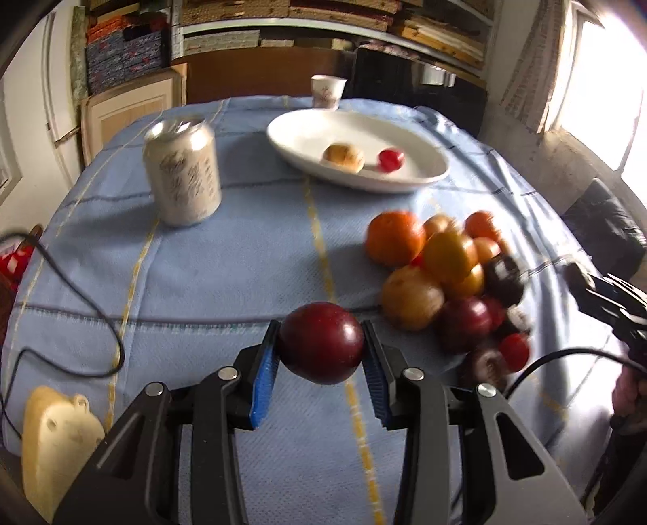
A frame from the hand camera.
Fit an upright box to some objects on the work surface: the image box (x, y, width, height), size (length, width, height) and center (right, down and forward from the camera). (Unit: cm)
orange fruit: [381, 265, 63, 66]; [4.1, 3.3, 3.2]; [5.8, 2.9, 16.3] cm

